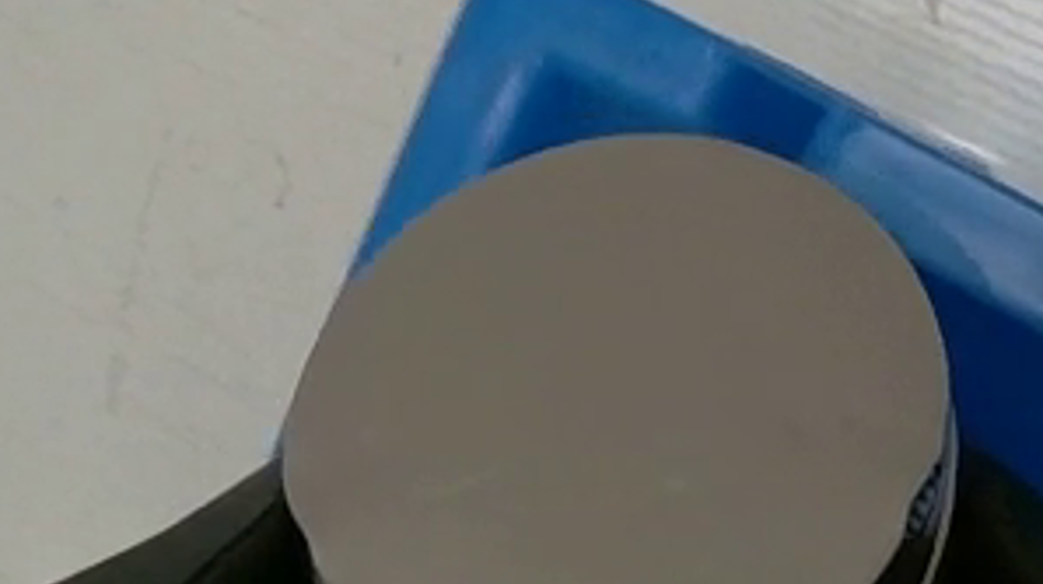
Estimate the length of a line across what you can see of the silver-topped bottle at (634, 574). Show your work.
True size ≈ 5.0 cm
Edges: (319, 582), (934, 568)
Size in the image = √((934 − 319)² + (582 − 568)²) = 615 px
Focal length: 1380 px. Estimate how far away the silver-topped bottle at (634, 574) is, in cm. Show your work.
Depth = focal length × true size / size in the image = 1380 × 5.0 / 615 = 11.2 cm
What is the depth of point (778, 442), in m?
0.111
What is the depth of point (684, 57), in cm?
14.1
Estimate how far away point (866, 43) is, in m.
0.244
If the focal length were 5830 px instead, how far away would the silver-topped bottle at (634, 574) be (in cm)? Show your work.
Depth = focal length × true size / size in the image = 5830 × 5.0 / 615 = 47.4 cm
